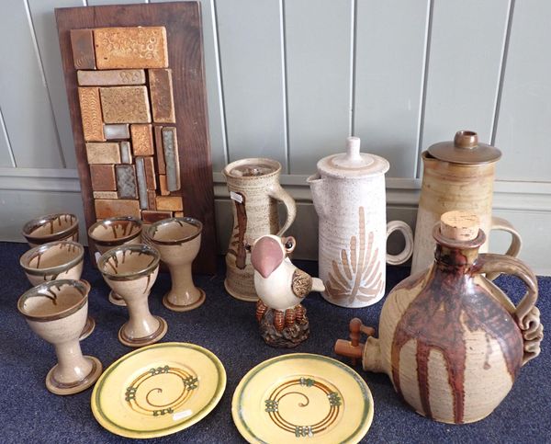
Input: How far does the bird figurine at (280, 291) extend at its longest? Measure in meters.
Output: 0.159 m.
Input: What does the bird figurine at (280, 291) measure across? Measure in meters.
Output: 0.094 m.
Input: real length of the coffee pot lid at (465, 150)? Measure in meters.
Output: 0.103 m.
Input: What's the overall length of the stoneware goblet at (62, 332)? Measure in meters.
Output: 0.155 m.
